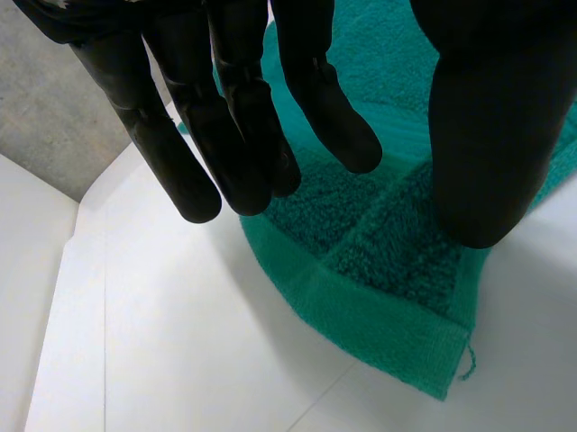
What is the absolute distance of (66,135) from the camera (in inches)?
20.44

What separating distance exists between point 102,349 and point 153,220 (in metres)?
0.107

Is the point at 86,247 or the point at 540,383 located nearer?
the point at 540,383

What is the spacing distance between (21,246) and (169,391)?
1.039 feet

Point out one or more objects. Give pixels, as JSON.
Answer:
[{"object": "loose thread", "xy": [473, 365]}]

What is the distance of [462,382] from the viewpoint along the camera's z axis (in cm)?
9.3

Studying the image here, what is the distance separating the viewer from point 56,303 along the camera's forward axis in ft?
1.043

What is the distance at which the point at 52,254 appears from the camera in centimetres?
39.7

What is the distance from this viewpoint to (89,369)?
8.37 inches

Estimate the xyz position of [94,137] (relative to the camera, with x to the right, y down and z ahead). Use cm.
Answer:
(-29.8, -12.5, 53.6)

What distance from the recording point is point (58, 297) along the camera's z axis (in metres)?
0.324

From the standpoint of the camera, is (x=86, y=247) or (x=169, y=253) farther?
(x=86, y=247)

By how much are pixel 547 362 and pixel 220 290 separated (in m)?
0.135

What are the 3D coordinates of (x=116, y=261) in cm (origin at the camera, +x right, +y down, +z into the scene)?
(-14.1, 3.5, 28.7)

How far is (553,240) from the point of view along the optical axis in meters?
0.100

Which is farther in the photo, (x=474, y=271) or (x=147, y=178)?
(x=147, y=178)

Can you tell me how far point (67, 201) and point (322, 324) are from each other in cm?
52.6

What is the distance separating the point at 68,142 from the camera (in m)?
0.525
